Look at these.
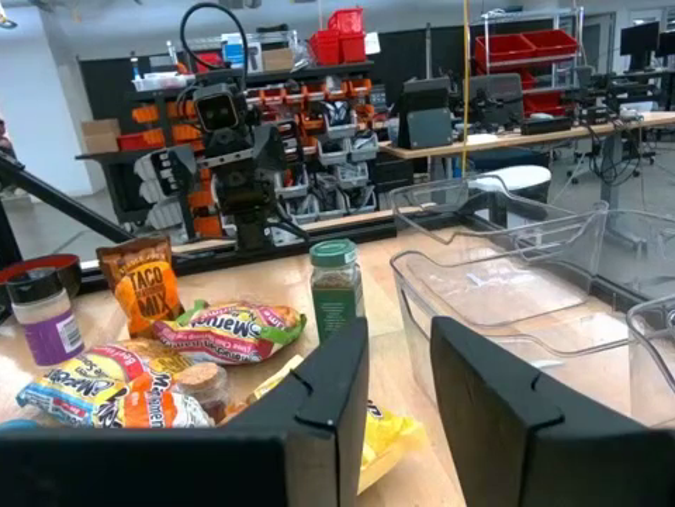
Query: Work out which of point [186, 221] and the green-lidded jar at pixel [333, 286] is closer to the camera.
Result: The green-lidded jar at pixel [333, 286]
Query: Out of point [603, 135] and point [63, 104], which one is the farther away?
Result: Point [63, 104]
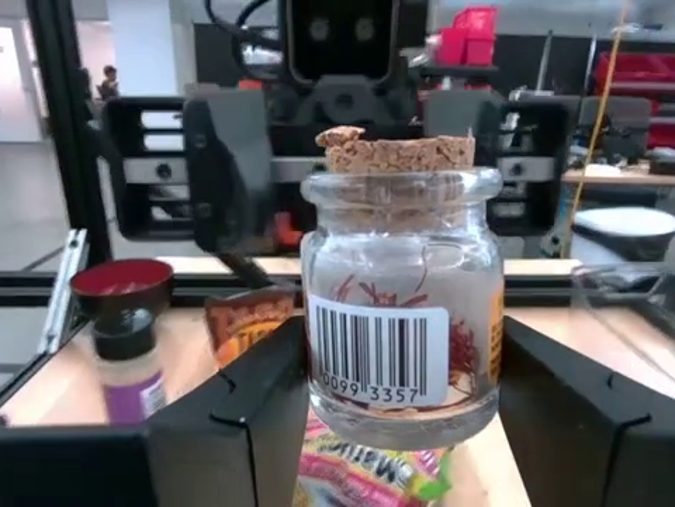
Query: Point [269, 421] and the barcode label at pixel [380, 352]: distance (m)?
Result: Roughly 0.02 m
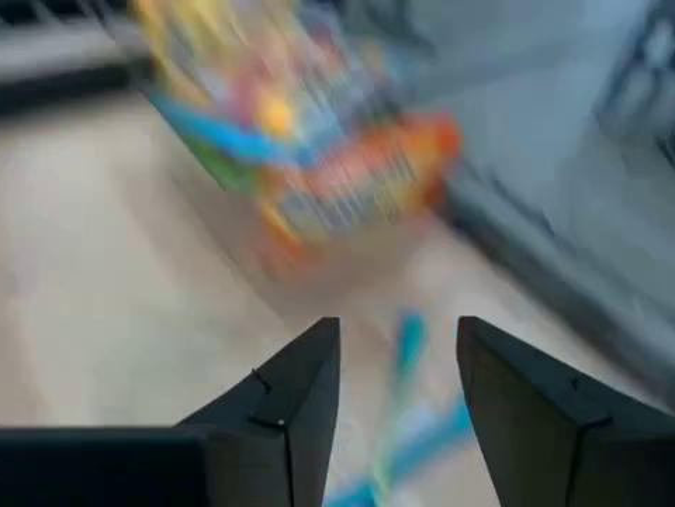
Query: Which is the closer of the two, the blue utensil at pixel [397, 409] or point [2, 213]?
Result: The blue utensil at pixel [397, 409]
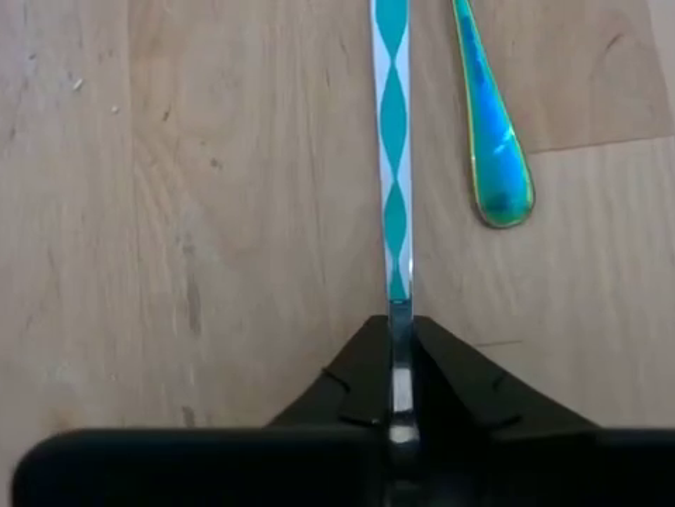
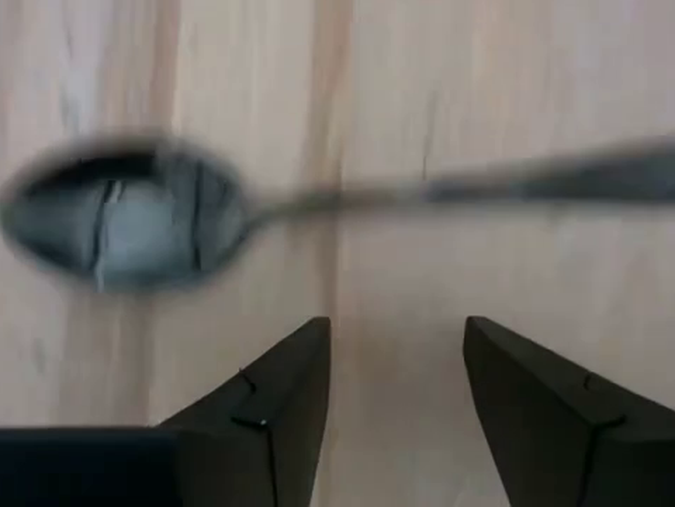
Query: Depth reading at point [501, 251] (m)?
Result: Roughly 0.11 m
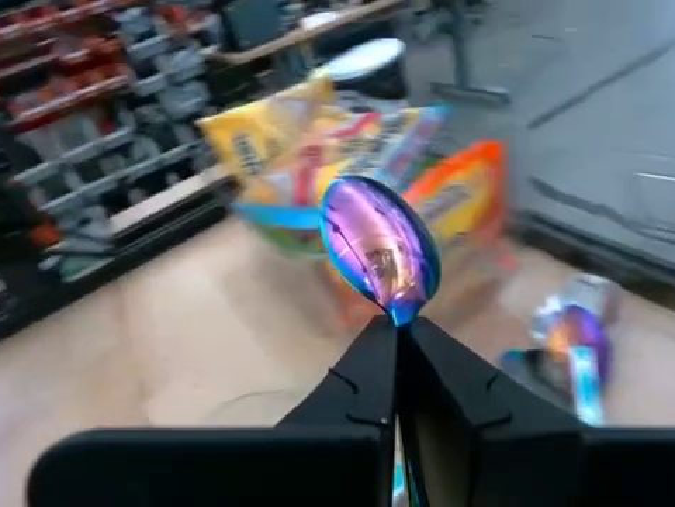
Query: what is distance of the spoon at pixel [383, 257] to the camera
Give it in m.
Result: Roughly 0.11 m
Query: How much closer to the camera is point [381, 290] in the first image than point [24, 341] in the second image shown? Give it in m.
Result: 1.47 m
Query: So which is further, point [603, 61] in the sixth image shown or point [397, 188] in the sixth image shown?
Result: Point [603, 61] in the sixth image shown
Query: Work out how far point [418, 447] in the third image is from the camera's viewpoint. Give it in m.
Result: Roughly 0.24 m
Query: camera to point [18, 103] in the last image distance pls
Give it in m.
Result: Roughly 1.75 m
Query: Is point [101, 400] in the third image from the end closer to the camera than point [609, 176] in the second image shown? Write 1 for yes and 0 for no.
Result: 1
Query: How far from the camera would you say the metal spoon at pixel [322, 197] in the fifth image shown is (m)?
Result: Roughly 0.12 m
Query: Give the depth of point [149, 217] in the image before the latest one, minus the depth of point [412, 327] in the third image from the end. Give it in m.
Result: 0.02 m
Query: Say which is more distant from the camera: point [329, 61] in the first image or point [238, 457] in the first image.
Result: Point [329, 61] in the first image
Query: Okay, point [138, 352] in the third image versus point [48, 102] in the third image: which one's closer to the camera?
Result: Point [138, 352] in the third image
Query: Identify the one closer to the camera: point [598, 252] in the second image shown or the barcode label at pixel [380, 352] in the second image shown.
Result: The barcode label at pixel [380, 352] in the second image shown
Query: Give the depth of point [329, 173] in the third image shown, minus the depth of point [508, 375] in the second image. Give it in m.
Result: 0.16 m
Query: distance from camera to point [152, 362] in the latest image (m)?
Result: Roughly 0.37 m
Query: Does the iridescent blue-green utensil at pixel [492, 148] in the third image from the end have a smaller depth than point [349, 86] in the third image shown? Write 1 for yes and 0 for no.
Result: 1
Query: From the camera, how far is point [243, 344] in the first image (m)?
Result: Roughly 0.42 m
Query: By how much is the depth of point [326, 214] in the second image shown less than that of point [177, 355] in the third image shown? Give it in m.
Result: 0.18 m
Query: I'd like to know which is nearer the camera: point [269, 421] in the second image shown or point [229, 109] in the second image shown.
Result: Point [269, 421] in the second image shown
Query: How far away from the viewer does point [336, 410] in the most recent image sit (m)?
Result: Roughly 0.06 m
